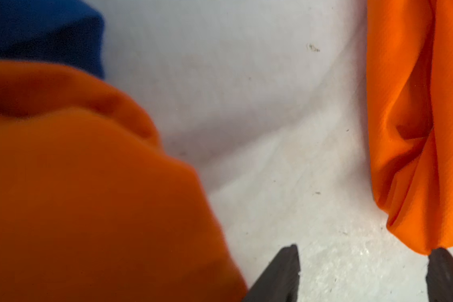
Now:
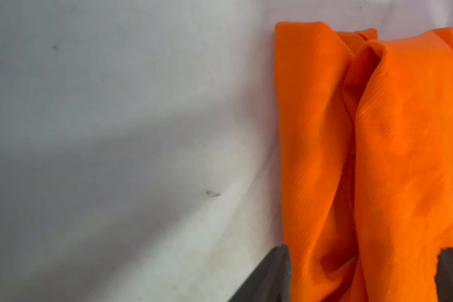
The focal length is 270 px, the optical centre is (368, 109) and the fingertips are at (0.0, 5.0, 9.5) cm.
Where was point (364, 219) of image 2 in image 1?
[438, 88]
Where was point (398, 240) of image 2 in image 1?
out of view
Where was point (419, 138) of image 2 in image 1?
out of view
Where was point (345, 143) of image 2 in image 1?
[426, 26]
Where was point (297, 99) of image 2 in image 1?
out of view
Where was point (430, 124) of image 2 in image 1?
out of view
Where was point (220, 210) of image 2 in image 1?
[319, 63]
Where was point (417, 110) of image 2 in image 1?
out of view
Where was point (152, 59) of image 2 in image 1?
out of view
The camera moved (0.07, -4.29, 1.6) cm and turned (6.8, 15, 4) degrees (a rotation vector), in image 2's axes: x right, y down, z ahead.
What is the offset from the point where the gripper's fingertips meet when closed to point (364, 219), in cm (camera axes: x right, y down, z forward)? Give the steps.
In image 1: (438, 88)
Lens distortion: small, but non-square pixels can throw off triangulation
Depth ~ 13.1 cm
Right of the camera ~ -0.2 cm
Down from the camera ~ 5.0 cm
Offset = (right, down, depth) - fingertips = (-0.2, 5.0, 13.1) - (0.0, 5.0, 9.5) = (-0.2, 0.0, 3.6) cm
Between the fingers? no
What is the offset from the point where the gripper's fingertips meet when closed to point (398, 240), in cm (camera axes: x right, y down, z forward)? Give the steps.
In image 1: out of view, so can't triangulate
Depth ~ 13.2 cm
Right of the camera ~ 1.5 cm
Down from the camera ~ 6.0 cm
Offset = (right, down, depth) - fingertips = (1.5, 6.0, 13.2) - (0.0, 5.0, 9.5) = (1.5, 1.0, 3.7) cm
Between the fingers? no
